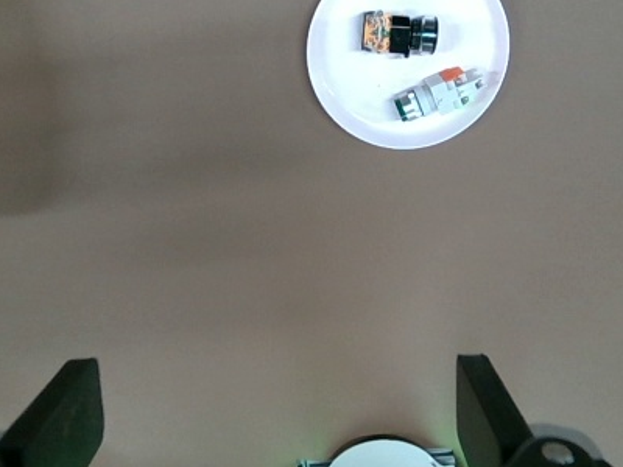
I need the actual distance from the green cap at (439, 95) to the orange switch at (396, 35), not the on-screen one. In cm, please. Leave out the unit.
7.0

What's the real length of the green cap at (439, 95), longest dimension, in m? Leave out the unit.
0.086

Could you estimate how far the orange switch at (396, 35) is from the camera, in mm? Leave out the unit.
529

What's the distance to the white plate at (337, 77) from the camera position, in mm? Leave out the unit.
567

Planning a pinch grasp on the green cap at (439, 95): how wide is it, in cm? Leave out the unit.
3.9

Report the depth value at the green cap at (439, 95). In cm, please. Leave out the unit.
55.1

